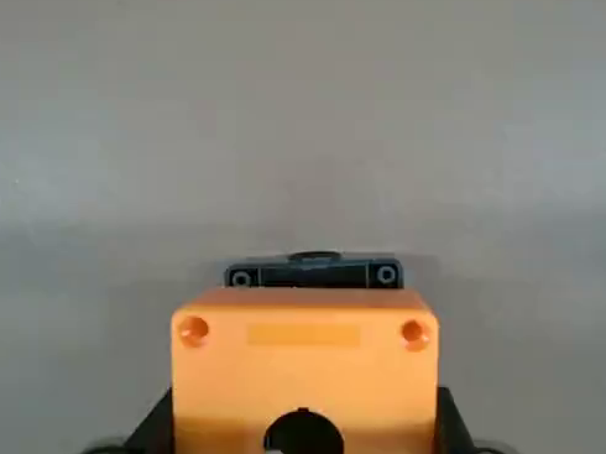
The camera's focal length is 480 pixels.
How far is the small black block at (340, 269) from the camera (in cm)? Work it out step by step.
Real size ≈ 6.8 cm
Edge pixels: (228, 268), (402, 271)
Size in the image = sqrt((402 - 228)^2 + (271 - 268)^2) = 174 px
Depth = focal length * real size / size in the image = 480 * 6.8 / 174 = 18.8 cm
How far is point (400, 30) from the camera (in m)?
0.209
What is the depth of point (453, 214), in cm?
21.5
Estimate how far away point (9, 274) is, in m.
0.215
